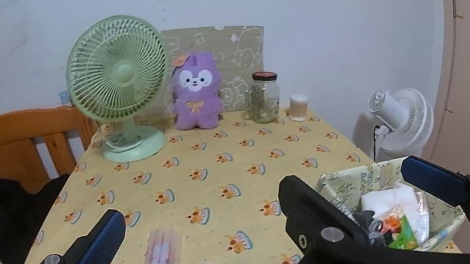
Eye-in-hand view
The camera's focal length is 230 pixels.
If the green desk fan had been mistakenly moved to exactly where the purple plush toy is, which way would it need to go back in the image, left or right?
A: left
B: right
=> A: left
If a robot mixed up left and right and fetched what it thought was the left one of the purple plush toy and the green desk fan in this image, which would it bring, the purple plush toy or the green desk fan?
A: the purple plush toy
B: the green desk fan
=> A: the purple plush toy
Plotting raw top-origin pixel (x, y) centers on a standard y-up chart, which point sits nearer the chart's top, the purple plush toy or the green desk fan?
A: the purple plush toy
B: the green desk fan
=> A: the purple plush toy
